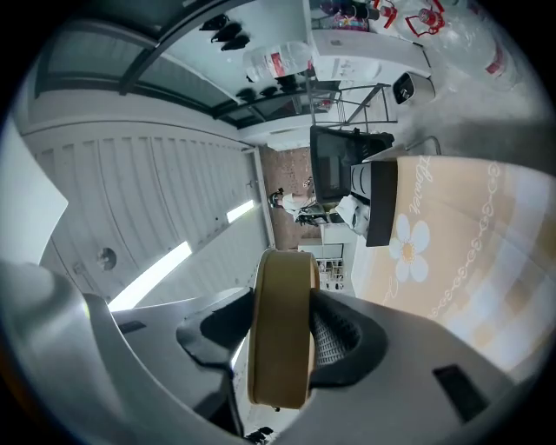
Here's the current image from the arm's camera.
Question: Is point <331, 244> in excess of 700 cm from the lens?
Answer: no

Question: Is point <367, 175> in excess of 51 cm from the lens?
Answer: no

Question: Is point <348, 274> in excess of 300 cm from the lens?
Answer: yes

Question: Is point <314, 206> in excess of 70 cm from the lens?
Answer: yes

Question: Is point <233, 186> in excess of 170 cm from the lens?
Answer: yes

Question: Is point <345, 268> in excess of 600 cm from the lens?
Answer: no

